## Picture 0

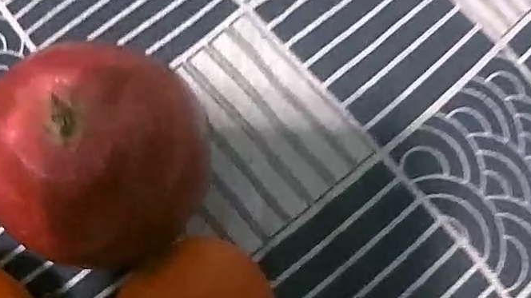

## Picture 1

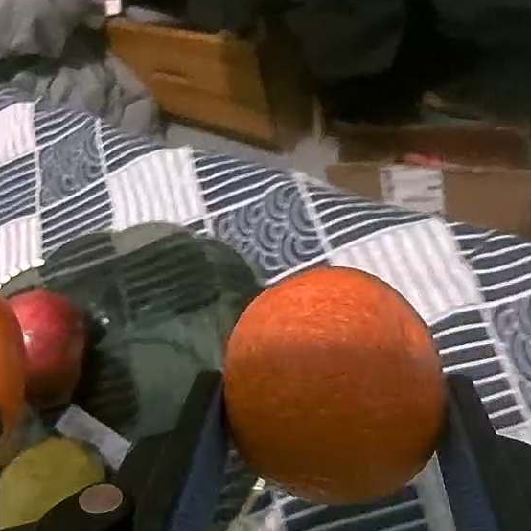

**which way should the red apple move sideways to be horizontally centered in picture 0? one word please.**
right

